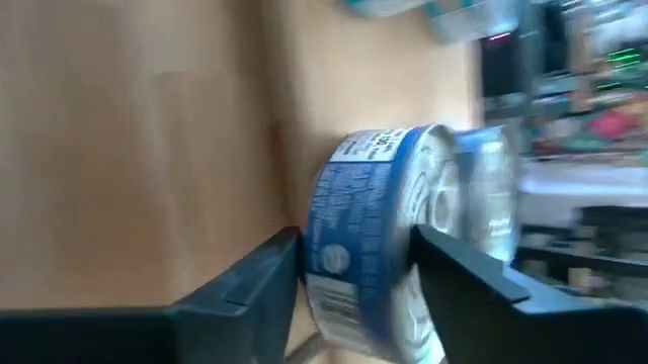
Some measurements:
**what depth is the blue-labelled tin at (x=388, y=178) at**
about 98 millimeters

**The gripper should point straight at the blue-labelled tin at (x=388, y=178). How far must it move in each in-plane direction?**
right by 7 millimeters, then up by 23 millimeters

